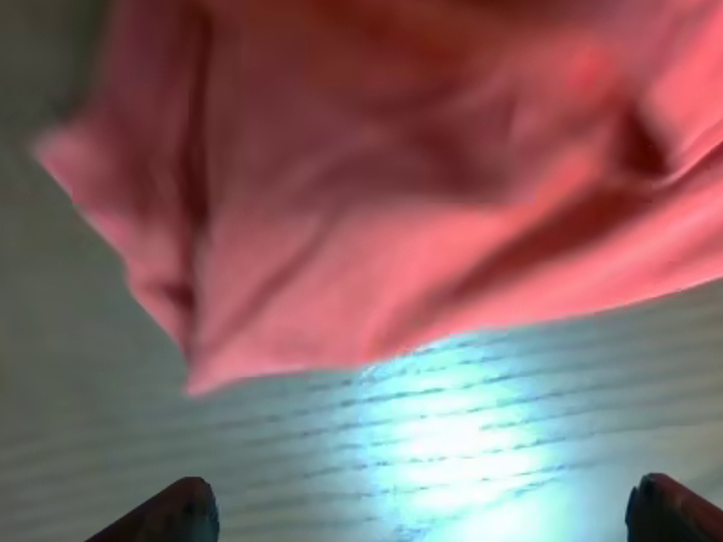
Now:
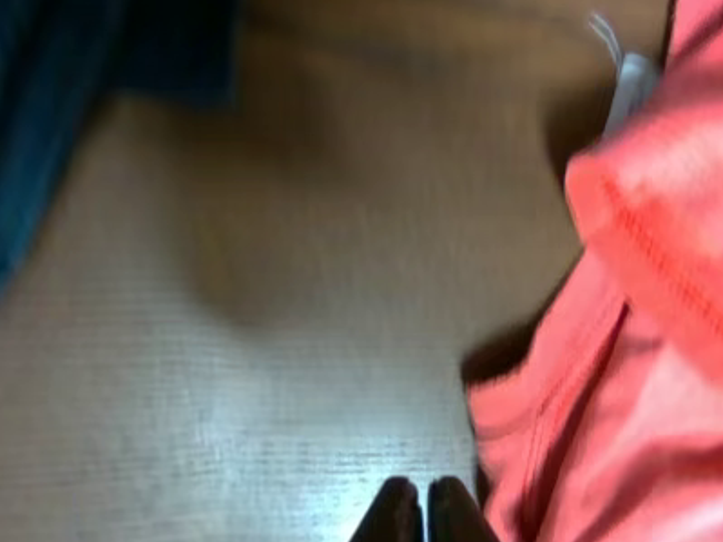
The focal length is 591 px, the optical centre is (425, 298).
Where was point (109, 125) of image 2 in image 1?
out of view
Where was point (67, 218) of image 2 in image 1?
out of view
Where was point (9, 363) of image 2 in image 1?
out of view
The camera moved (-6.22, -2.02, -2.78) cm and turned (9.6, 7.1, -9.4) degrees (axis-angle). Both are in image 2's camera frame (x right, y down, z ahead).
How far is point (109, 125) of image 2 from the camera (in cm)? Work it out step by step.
Same point in image 1: out of view, so can't triangulate
Estimated depth ≈ 14.4 cm
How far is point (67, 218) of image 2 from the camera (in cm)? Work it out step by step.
Same point in image 1: out of view, so can't triangulate
Estimated depth ≈ 14.6 cm
